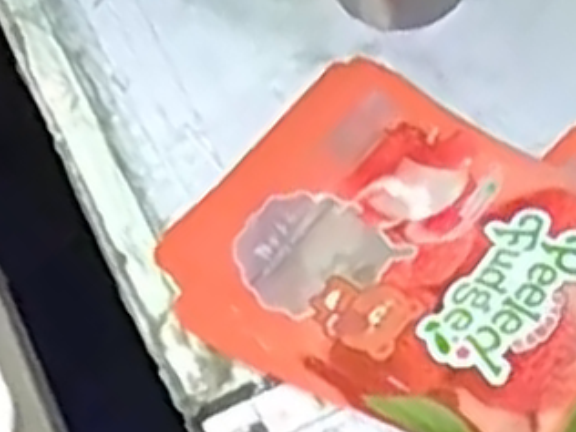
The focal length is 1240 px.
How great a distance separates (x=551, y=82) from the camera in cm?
66.9

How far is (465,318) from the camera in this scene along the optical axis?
577mm

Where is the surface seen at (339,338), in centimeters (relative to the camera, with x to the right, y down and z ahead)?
(2.5, 5.9, 59.2)

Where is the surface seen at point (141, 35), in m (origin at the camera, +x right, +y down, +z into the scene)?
(-0.084, -0.104, 0.723)

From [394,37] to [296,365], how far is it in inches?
8.42

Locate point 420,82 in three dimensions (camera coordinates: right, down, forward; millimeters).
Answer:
(73, -73, 678)

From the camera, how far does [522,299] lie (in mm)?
576

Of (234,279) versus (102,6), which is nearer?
(234,279)

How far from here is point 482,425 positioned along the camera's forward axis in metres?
0.54

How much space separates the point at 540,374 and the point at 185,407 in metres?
0.17

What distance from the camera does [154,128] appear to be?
68.9 centimetres

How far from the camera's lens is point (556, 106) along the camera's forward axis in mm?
661

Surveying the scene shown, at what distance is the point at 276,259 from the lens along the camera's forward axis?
0.62m

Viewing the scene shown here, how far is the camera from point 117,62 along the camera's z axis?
716 millimetres

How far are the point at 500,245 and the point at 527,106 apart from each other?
0.10m

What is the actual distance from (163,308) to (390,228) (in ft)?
0.40

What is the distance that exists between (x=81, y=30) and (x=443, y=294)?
0.914 feet

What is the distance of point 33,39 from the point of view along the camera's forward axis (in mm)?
719

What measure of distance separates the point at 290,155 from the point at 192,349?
0.11 meters

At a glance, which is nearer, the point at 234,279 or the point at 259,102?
the point at 234,279
